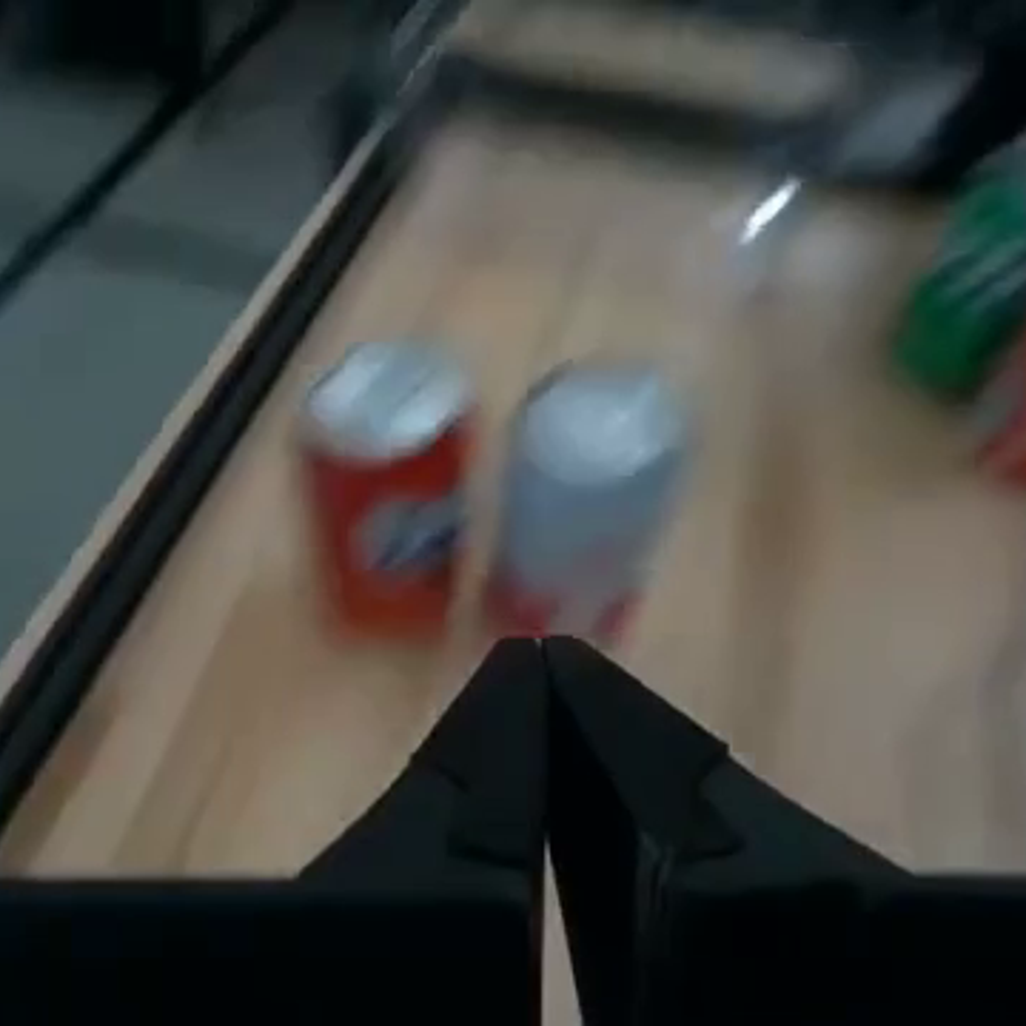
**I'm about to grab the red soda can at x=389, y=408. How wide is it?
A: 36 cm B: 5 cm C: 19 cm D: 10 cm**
B

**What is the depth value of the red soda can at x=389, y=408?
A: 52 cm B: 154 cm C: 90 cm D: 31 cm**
D

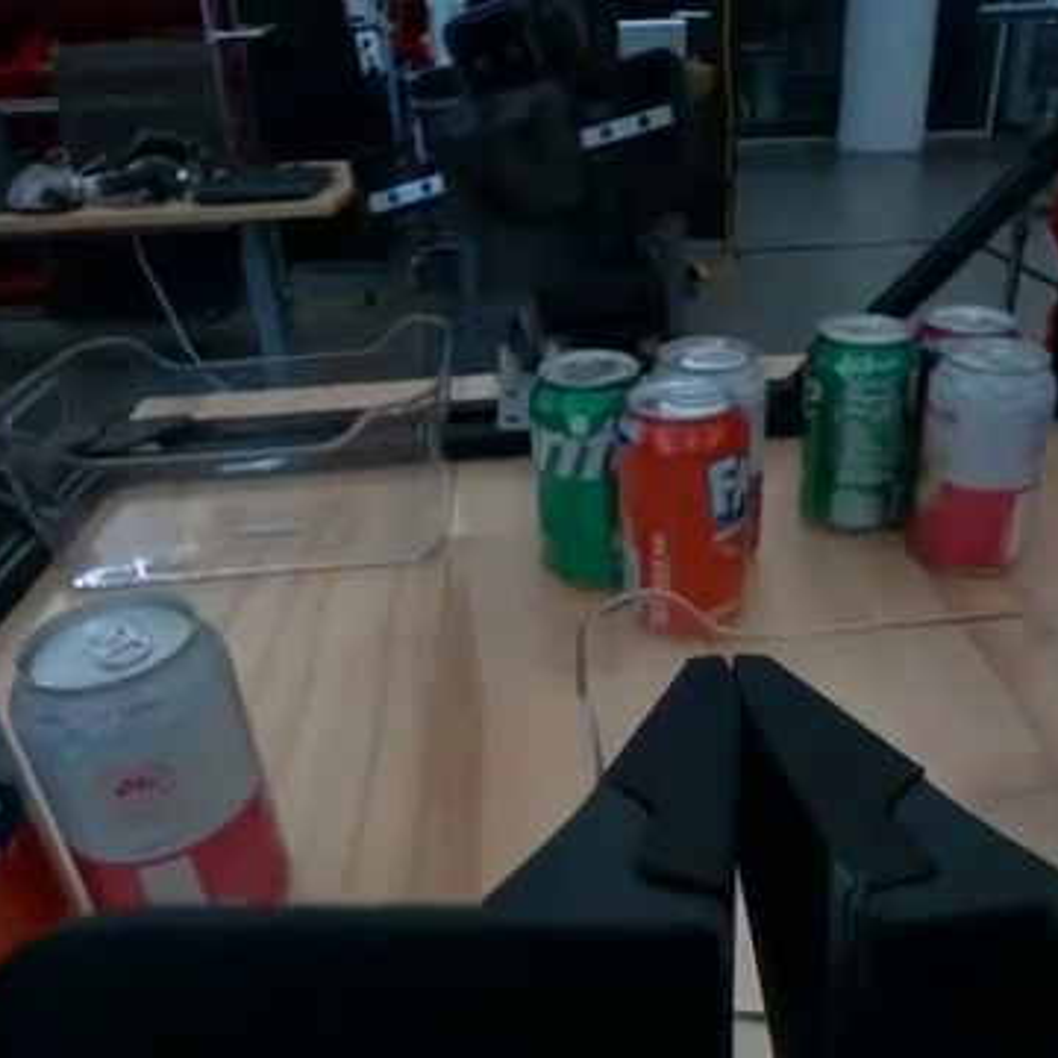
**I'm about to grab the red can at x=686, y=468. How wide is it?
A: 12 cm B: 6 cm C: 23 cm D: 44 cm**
B

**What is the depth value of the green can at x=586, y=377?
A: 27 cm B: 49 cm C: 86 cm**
B

